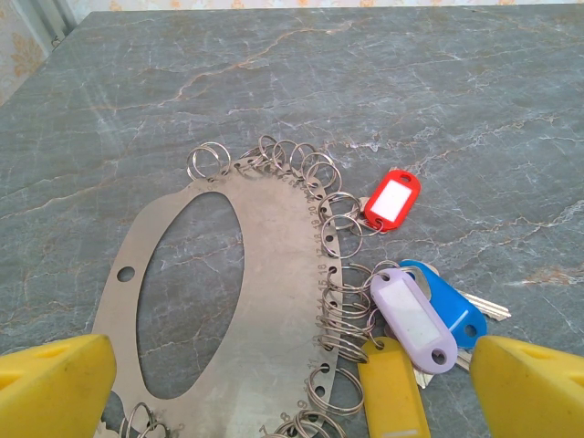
To be in line with the yellow tag at [394, 410], the fingertips should slide 4.0 cm to the right.
Aligning the TCP with the blue-tagged key at [465, 321] requires a shift to the right.
Measured left/right from the fingertips, the red-tagged key at [390, 204] sits 5.5 cm to the right.
To line the gripper up with the yellow tag at [394, 410] in its own frame, it must move 5.5 cm down.
